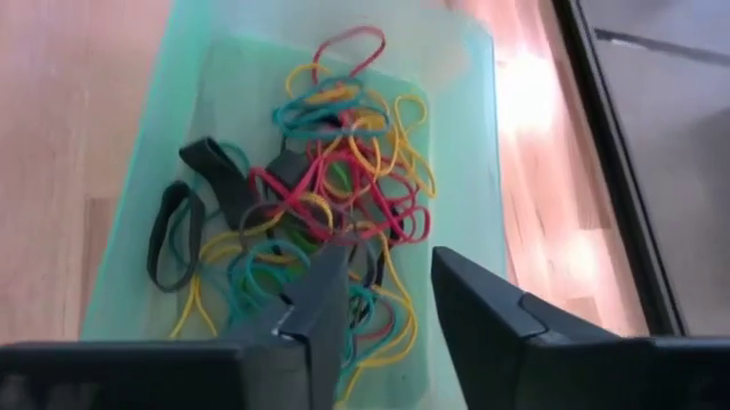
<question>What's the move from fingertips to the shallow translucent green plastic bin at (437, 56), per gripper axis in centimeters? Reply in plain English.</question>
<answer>4.4 cm right, 6.1 cm up and 19.8 cm forward to reach the shallow translucent green plastic bin at (437, 56).</answer>
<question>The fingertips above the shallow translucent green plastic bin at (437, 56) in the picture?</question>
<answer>No.</answer>
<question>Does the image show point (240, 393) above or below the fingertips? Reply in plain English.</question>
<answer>In the image, point (240, 393) is below the fingertips.</answer>
